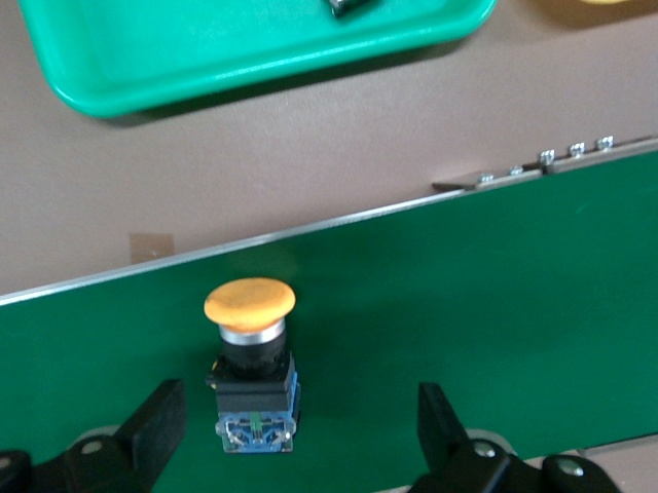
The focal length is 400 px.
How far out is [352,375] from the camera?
203 mm

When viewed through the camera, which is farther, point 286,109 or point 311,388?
point 286,109

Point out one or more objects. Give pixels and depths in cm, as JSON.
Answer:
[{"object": "yellow button", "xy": [252, 361], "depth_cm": 17.2}]

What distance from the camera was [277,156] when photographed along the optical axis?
25.0 cm

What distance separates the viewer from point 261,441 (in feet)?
0.575

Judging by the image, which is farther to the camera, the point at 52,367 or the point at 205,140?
the point at 205,140

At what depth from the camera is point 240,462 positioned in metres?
0.211

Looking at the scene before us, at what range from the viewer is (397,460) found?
212 millimetres

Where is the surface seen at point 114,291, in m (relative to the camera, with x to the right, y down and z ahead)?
(-0.106, 0.021, 0.192)

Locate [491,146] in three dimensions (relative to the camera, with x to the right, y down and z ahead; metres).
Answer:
(0.101, -0.065, 0.250)

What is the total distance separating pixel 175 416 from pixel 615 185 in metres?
0.216

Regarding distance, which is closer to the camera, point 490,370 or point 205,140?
point 490,370

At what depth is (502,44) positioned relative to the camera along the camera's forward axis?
0.238 meters

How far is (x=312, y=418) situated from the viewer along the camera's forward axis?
20.7 cm

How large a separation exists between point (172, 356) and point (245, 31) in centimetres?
18.9

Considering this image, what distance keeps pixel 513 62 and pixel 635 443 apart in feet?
0.947

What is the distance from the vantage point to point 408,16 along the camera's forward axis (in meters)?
0.232

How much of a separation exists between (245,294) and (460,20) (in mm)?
184
